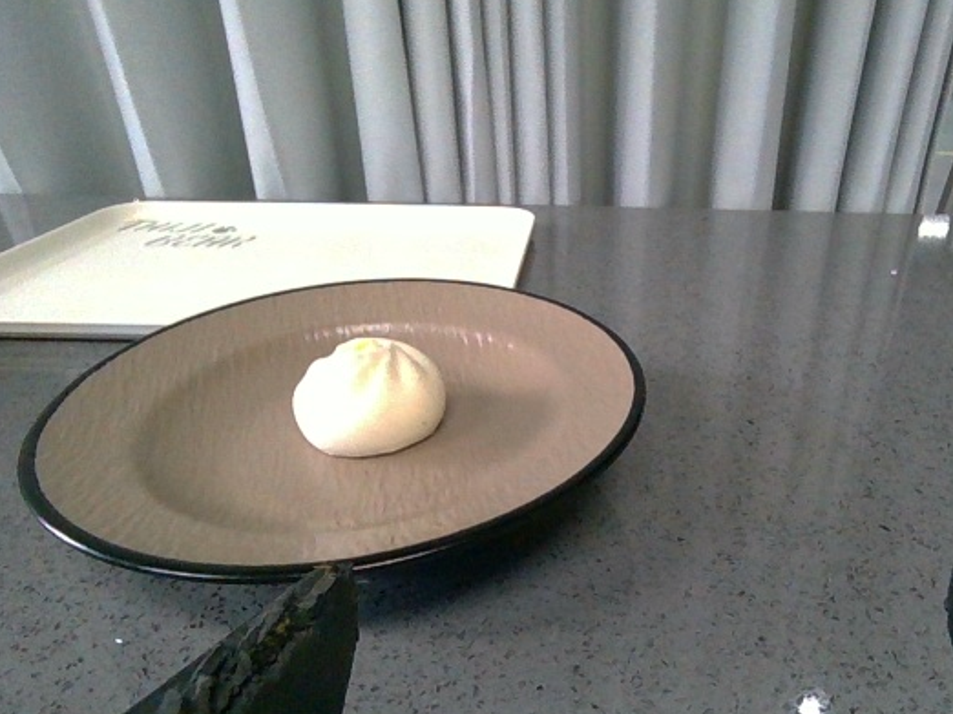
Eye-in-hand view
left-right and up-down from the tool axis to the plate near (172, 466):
16cm to the left and 8cm down
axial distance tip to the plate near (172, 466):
14cm
